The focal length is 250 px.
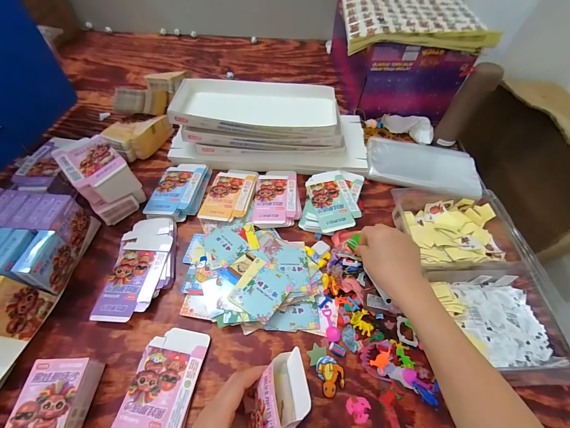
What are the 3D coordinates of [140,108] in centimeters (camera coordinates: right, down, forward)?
(-33.0, -24.1, 57.9)

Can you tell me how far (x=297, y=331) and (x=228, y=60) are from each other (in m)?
0.89

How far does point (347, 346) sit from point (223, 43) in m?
1.06

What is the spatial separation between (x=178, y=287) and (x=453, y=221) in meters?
0.53

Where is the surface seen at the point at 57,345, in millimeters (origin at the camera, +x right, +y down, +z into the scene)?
(-339, 195, 378)

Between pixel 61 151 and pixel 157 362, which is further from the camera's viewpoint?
pixel 61 151

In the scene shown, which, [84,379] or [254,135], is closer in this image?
[84,379]

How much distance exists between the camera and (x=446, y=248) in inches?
17.83

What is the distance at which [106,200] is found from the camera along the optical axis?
1.437 ft

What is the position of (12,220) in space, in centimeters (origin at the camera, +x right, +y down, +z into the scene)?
(-41.1, 1.0, 38.4)

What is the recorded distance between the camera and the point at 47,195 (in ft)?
1.37

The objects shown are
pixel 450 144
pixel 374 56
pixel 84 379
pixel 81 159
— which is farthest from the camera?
pixel 450 144

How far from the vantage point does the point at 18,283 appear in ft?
1.15

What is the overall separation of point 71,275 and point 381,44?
745mm

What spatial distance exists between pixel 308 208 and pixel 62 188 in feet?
1.58

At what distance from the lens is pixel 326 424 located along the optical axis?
12.84 inches

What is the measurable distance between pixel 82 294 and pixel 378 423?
1.615ft

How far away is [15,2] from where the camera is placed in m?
0.49

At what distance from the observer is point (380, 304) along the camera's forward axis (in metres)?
0.42

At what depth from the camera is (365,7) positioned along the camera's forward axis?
601mm

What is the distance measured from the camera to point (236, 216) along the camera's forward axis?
500 mm

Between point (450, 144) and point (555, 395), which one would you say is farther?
point (450, 144)

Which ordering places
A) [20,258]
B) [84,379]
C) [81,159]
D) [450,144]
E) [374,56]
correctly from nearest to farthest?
1. [84,379]
2. [20,258]
3. [81,159]
4. [374,56]
5. [450,144]
